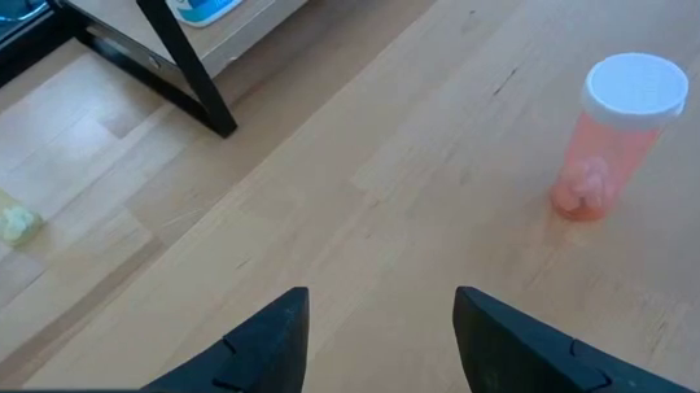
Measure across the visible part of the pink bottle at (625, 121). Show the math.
Physical size ≈ 6.5 cm
Endpoints: (596, 218), (646, 55)
Size in the image = sqrt((646 - 596)^2 + (218 - 55)^2) = 170 px
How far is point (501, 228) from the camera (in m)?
0.18
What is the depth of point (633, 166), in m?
0.15
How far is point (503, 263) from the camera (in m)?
0.17
